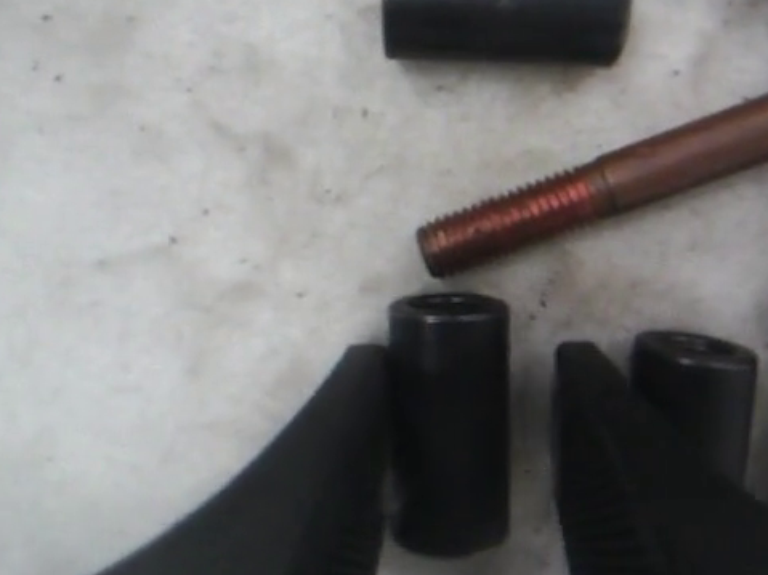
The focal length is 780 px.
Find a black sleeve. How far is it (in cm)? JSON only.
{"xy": [449, 449], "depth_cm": 10.5}
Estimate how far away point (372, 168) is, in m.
0.121
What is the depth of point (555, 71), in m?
0.122
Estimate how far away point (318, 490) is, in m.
0.076
